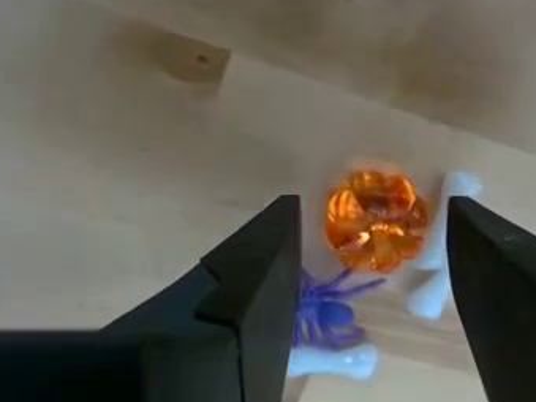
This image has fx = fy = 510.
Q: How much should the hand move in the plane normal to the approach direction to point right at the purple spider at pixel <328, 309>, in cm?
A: Left 1.2 centimetres and down 2.9 centimetres.
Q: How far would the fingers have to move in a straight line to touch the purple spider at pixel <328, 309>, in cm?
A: 3.2 centimetres.
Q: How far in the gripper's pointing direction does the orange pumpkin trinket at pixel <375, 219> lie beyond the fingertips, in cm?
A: 0.8 centimetres.
